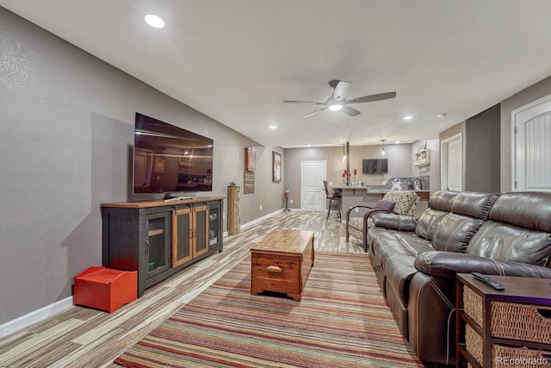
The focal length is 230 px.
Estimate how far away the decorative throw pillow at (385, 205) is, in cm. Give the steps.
Opposite edges: (374, 204), (394, 207)
Physical size across the view ≈ 33.1 cm
Apparent size = √((394 - 374)² + (207 - 204)²) = 20 px
Depth = focal length × physical size / apparent size = 230 × 33.1 / 20 = 380.6 cm
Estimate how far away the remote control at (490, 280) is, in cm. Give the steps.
Opposite edges: (472, 272), (504, 290)
Physical size across the view ≈ 16.8 cm
Apparent size = √((504 - 472)² + (290 - 272)²) = 37 px
Depth = focal length × physical size / apparent size = 230 × 16.8 / 37 = 104.4 cm
